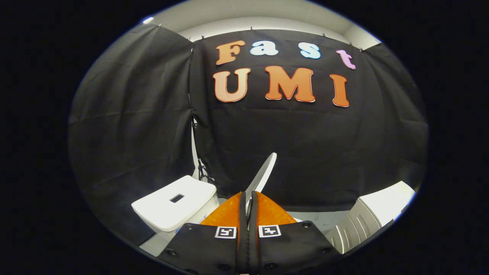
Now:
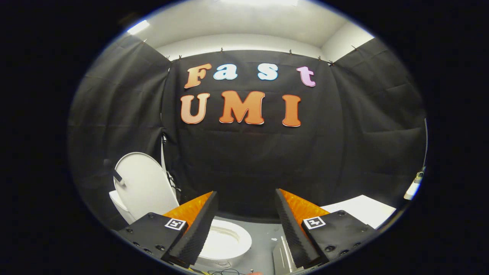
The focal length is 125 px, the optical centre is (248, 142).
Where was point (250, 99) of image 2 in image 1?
[298, 75]
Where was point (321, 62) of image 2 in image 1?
[353, 48]
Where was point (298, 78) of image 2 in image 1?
[340, 59]
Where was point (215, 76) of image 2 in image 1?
[252, 52]
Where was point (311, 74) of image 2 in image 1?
[349, 57]
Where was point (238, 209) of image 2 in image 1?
[280, 196]
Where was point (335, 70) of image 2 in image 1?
[368, 58]
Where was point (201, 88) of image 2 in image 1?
[238, 64]
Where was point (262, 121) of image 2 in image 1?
[313, 99]
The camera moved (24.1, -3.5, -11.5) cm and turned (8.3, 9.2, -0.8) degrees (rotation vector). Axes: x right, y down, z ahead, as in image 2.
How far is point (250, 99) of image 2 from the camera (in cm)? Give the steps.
Same point in image 1: (298, 75)
Lens distortion: too large to triangulate
Depth ≈ 104.6 cm
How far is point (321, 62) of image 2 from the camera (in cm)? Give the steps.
Same point in image 1: (353, 48)
Lens distortion: too large to triangulate
Depth ≈ 96.8 cm
